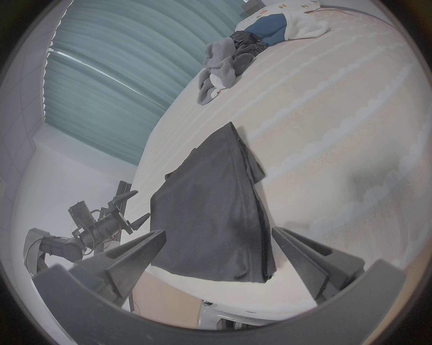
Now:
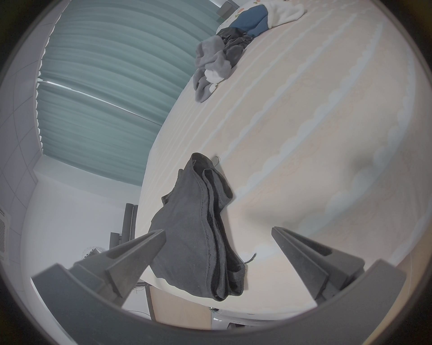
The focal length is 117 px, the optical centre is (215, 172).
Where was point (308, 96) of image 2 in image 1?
[285, 140]
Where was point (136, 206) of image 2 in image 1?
[129, 185]
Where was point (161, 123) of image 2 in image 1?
[165, 107]
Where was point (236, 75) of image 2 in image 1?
[238, 87]
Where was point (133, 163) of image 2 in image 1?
[132, 142]
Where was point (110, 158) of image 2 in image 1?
[110, 135]
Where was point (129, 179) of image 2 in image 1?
[126, 157]
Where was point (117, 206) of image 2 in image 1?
[110, 183]
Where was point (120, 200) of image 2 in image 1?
[115, 177]
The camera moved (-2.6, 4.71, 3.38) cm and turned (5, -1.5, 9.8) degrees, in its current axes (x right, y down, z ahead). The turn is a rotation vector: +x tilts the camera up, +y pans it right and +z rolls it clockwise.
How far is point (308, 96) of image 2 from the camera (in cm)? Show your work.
Same point in image 1: (285, 140)
Lens distortion: too large to triangulate
Depth by eye ≈ 10.2 cm
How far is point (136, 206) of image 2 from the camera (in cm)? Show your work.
Same point in image 1: (129, 185)
Lens distortion: too large to triangulate
Depth by eye ≈ 209.5 cm
